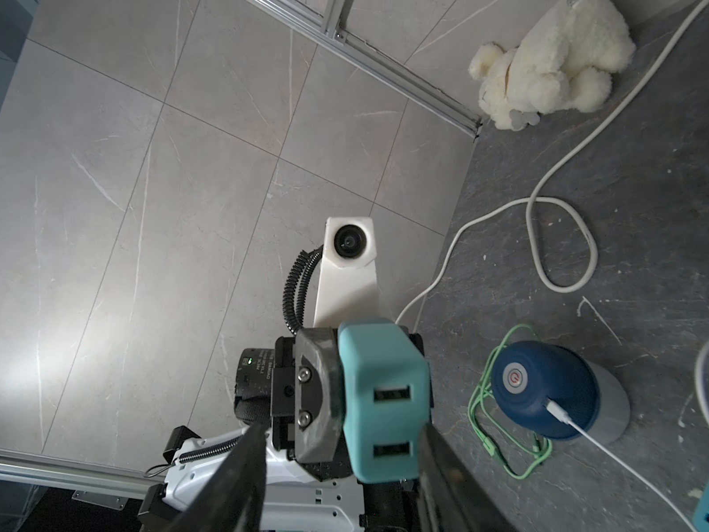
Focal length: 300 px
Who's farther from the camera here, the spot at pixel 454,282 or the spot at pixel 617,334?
The spot at pixel 454,282.
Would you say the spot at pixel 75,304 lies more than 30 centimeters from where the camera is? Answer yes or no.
Yes.
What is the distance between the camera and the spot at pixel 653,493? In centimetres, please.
28.4 centimeters.
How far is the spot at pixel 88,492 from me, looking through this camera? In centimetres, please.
66.4 centimeters.
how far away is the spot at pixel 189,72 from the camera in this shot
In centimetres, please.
62.3 centimeters.
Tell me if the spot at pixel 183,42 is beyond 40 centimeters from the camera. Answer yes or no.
Yes.
